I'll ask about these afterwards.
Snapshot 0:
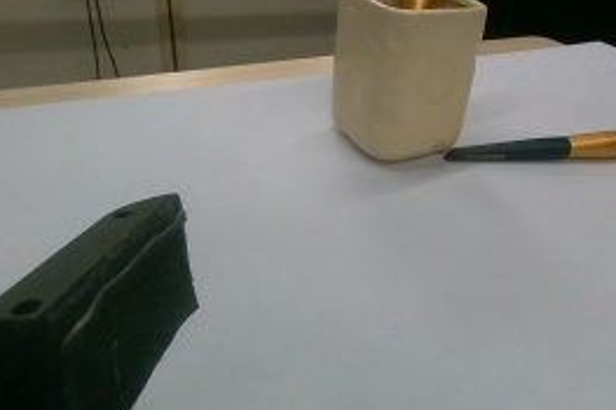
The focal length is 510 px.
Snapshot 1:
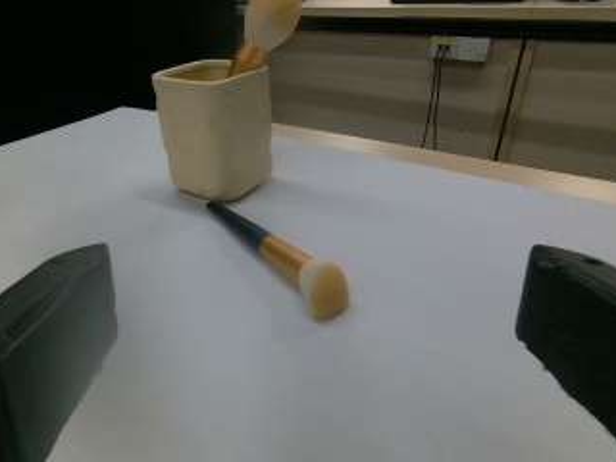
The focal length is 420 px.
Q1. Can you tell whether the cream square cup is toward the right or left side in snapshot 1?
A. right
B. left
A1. B

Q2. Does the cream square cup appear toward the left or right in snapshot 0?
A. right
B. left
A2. A

